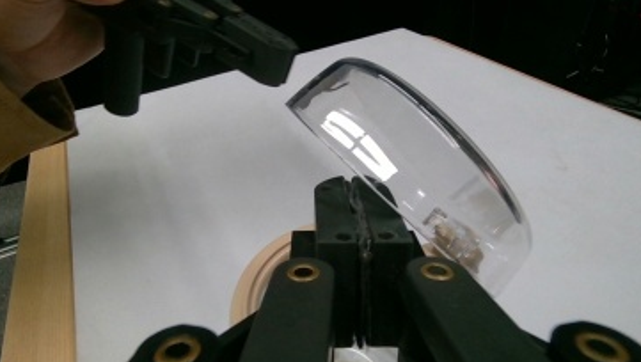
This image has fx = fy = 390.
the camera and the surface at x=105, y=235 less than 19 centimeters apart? No
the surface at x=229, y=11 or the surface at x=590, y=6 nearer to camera Comparing how far the surface at x=229, y=11 and the surface at x=590, y=6 are from the camera, the nearer is the surface at x=229, y=11.
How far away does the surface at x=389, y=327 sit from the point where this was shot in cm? In camera coordinates, the surface at x=389, y=327 has a depth of 7.8 centimeters.
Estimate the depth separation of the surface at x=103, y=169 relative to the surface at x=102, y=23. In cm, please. The surface at x=103, y=169 is more remote from the camera than the surface at x=102, y=23 by 11.9 centimeters.
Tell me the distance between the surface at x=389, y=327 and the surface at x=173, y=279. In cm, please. The 3D distance between the surface at x=389, y=327 and the surface at x=173, y=279 comes to 21.5 centimeters.
